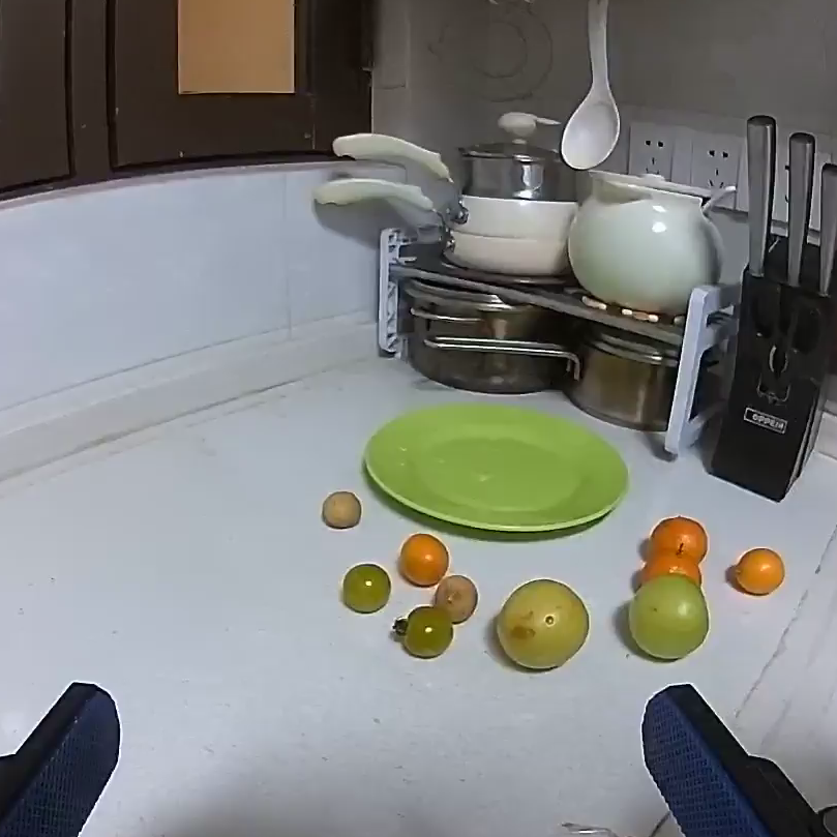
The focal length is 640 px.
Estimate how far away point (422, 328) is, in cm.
71.2
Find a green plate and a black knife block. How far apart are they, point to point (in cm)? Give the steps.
Green plate: pixel (477, 466), depth ~ 54.7 cm
Black knife block: pixel (787, 326), depth ~ 43.6 cm
Difference across the image ~ 27.9 cm
Depth difference = 54.7 - 43.6 = 11.1 cm
Distance = sqrt(difference across the image**2 + depth difference**2) = sqrt(27.9**2 + 11.1**2) = 30.0 cm
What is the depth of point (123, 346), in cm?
58.8
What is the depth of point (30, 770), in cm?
7.7
